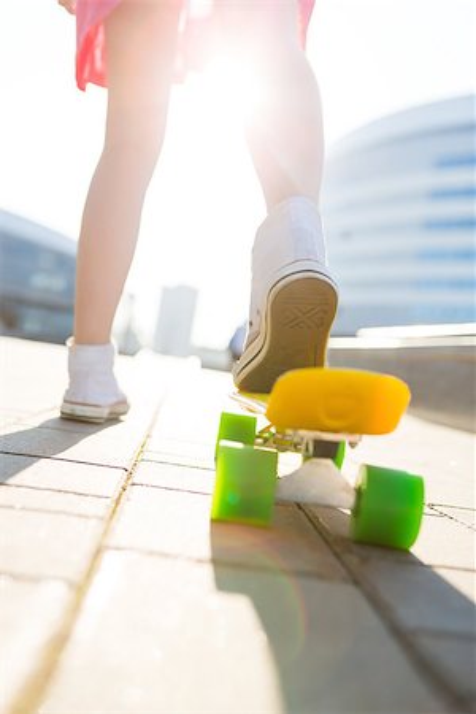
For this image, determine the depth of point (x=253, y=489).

approximately 81.6 centimetres

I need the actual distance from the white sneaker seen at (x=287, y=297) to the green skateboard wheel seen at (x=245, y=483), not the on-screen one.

approximately 19.3 centimetres

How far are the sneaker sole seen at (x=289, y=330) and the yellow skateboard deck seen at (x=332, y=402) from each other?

approximately 13.8 centimetres

